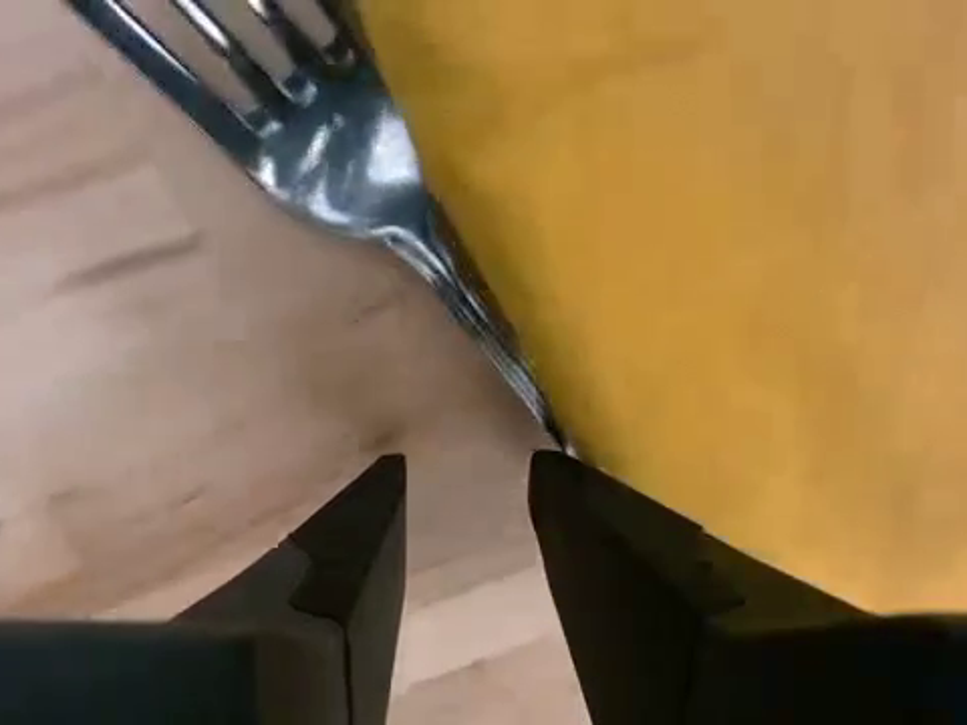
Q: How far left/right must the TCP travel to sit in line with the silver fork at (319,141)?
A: 0.9 in to the left
